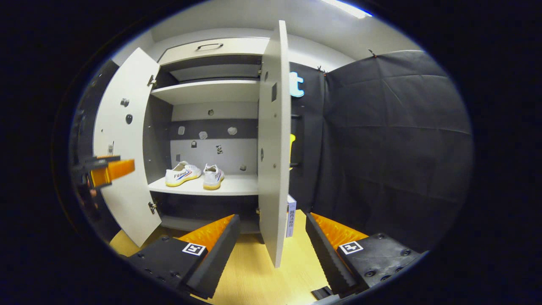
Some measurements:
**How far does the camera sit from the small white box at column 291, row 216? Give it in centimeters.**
About 58.9 centimeters from the camera.

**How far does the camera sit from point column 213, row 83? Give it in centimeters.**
About 41.1 centimeters from the camera.

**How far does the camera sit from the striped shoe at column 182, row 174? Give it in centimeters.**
About 44.4 centimeters from the camera.

